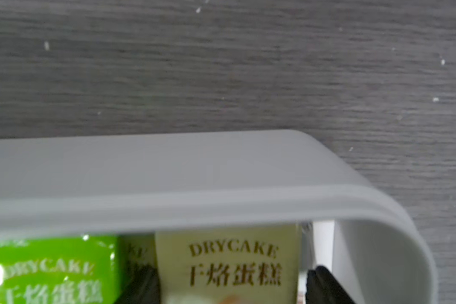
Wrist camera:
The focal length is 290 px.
- I want to know the distance between the gripper fingertips and the green packet seen at (x=50, y=285). Use a full sentence.
- Measured at the fingertips, my distance to the green packet seen at (x=50, y=285) is 6 cm.
